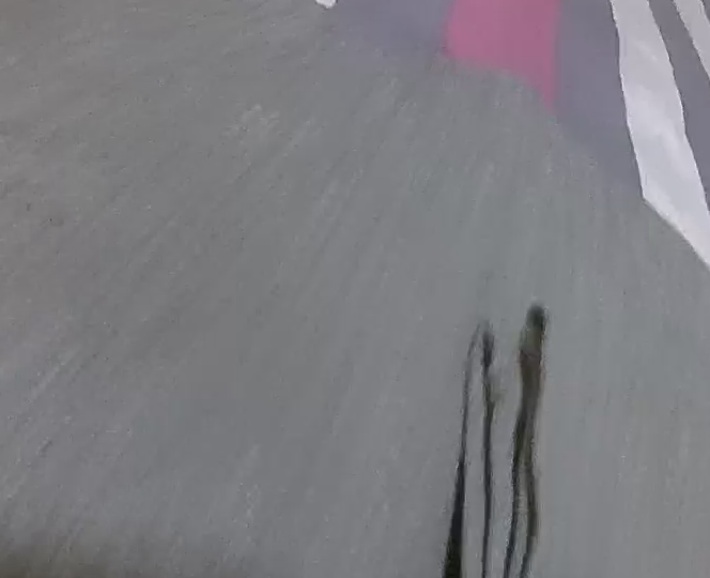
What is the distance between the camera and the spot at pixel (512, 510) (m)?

0.15 m

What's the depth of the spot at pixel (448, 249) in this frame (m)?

0.19 m

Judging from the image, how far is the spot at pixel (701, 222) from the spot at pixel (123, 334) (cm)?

27 cm

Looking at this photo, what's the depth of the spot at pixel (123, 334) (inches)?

5 in

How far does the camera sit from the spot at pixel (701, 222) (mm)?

326 mm

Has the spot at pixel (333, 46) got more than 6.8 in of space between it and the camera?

yes

